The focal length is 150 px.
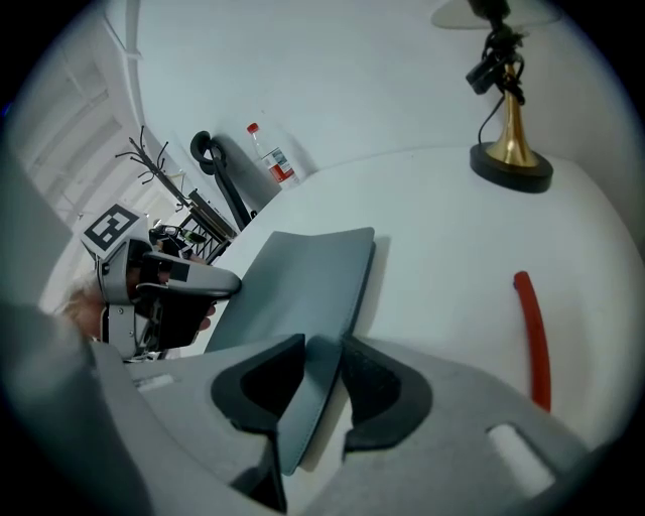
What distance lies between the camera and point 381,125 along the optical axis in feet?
0.86

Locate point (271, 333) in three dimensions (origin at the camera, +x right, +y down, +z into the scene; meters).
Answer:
(-0.048, 0.070, 0.130)

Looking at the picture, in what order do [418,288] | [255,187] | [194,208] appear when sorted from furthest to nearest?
[194,208]
[255,187]
[418,288]

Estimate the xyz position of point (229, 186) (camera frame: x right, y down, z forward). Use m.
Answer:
(-0.365, -0.277, 0.504)

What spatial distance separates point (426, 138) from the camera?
0.761 ft

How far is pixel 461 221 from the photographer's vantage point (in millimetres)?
124

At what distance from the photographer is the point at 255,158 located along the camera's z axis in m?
0.56

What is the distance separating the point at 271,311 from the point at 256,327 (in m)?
0.02

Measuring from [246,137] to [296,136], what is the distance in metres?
0.27

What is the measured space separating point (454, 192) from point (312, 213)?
226 millimetres

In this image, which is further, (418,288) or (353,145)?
(353,145)

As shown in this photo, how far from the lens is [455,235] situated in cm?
12.0

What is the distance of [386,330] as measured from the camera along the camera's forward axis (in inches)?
4.13

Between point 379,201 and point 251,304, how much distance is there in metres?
0.21

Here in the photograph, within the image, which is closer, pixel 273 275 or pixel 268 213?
pixel 273 275

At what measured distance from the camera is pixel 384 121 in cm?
25.1

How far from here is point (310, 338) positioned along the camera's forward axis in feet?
0.39

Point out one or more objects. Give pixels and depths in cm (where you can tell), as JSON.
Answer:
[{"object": "cover", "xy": [301, 293], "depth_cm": 14.0}, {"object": "red pen", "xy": [534, 339]}]
